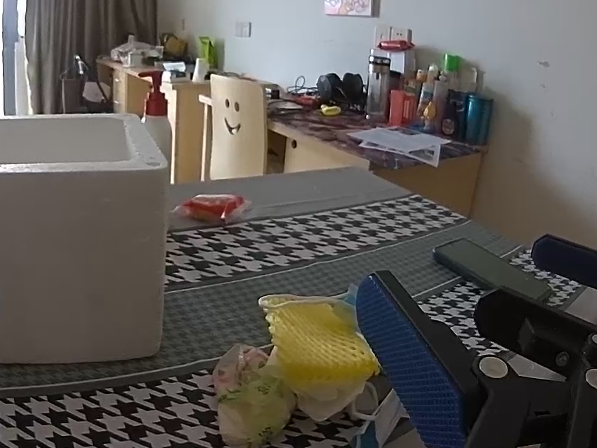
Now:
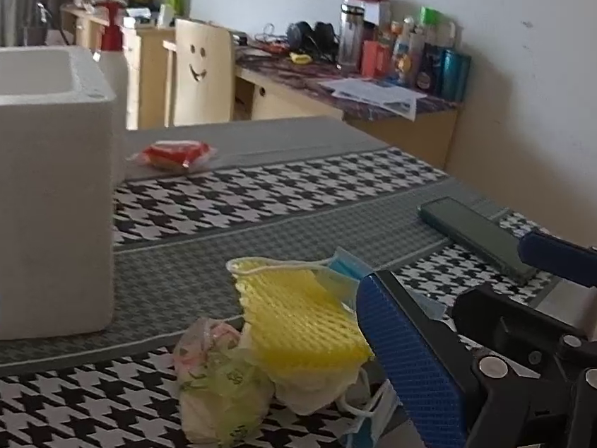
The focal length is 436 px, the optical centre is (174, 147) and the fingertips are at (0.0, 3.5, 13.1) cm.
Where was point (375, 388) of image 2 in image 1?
[381, 400]
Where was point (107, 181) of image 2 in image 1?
[160, 235]
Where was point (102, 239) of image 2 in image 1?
[156, 279]
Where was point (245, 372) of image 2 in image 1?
[271, 384]
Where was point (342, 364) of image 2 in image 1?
[351, 377]
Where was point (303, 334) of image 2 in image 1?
[318, 353]
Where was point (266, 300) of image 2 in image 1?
[289, 328]
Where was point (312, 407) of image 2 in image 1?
[327, 414]
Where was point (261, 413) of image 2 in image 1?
[284, 418]
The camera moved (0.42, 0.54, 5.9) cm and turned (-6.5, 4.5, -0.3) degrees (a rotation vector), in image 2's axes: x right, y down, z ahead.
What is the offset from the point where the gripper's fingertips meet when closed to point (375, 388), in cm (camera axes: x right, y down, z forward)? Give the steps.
Same point in image 1: (381, 400)
Lens distortion: too large to triangulate
Estimated depth ~ 22.1 cm
Right of the camera ~ 12.6 cm
Down from the camera ~ 15.1 cm
From the fingertips = (right, down, depth) - fingertips = (12.6, 15.1, 22.1) - (0.0, 3.5, 13.1) = (12.6, 11.6, 9.0) cm
Would closing now pinch that exact spot? no
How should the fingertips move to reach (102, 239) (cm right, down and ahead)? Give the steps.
Same point in image 1: (156, 279)
Lens distortion: small
Without the rotation = (156, 279) rotated by (6.5, -4.5, 0.3) degrees = (122, 227)
Disparity in x = 122 - 102 = 20 px
Pixels from centre = 122 - 174 = -52 px
Depth = (focal length * move right - pixels from centre * move ahead) / disparity = (436 * 0.42 - (-52) * 5.9) / 20 = (183.12 - (-306.8)) / 20 = 489.92 / 20 = 24.5 cm
Right of the camera = (x - centre x) * depth / focal length = (102 - 174) * 24.5 / 436 = -4.0 cm
Down from the camera = (y - centre y) * depth / focal length = (239 - 147) * 24.5 / 436 = 5.2 cm
From the fingertips = (right, down, depth) - fingertips = (-4.0, 5.2, 24.5) - (0.0, 3.5, 13.1) = (-4.0, 1.7, 11.4) cm
Would closing now pinch that exact spot? no
